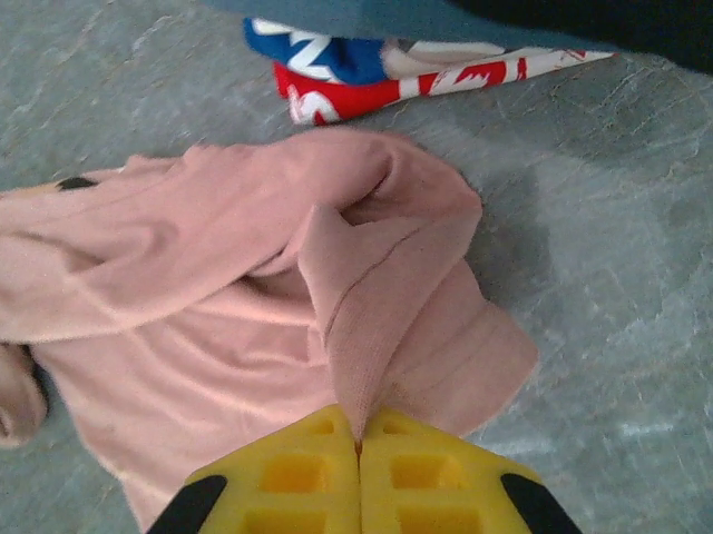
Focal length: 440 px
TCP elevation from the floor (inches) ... 6.6
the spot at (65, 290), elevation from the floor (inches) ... 1.4
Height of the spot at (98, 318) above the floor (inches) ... 1.3
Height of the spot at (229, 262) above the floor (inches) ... 0.9
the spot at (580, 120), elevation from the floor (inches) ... 0.0
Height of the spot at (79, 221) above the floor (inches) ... 1.0
